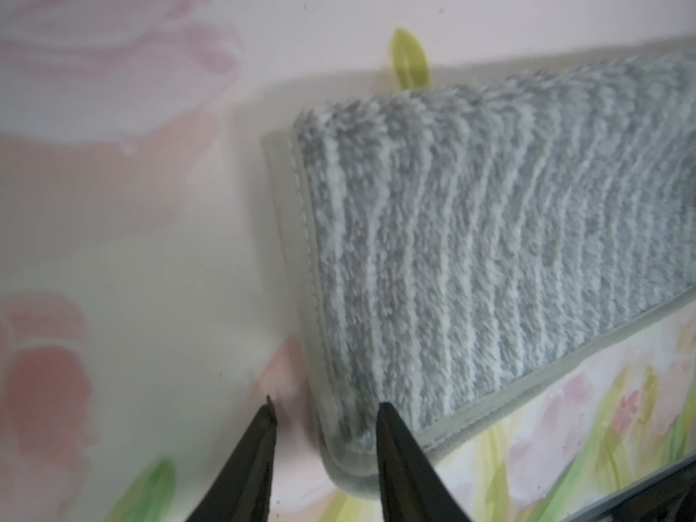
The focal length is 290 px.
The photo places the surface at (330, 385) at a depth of 97 mm.
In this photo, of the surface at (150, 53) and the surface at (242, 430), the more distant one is the surface at (242, 430).
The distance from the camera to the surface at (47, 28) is 56 mm.
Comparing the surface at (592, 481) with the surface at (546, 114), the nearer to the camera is the surface at (546, 114).
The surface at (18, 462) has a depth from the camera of 68 mm.
